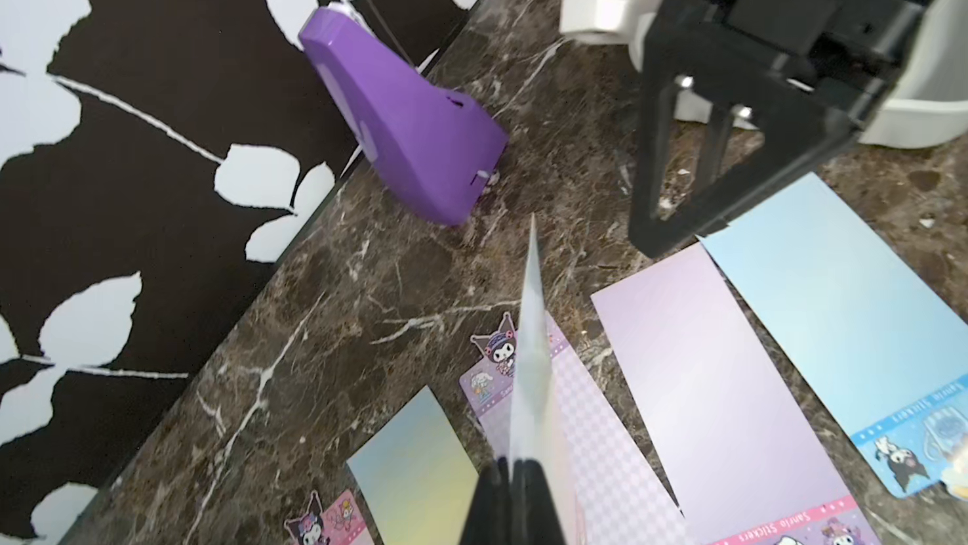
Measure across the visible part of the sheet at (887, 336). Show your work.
Real span ≈ 9.6 cm
Edges: (823, 401), (932, 292)
Span in the image = √((932 − 823)² + (401 − 292)²) = 154 px
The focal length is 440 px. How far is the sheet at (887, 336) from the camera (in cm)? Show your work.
Depth = focal length × real span / span in the image = 440 × 9.6 / 154 = 27.4 cm
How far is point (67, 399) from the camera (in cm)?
45.7
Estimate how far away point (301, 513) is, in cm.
39.4
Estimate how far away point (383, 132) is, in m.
0.35
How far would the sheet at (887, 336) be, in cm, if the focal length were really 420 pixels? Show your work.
Depth = focal length × real span / span in the image = 420 × 9.6 / 154 = 26.2 cm
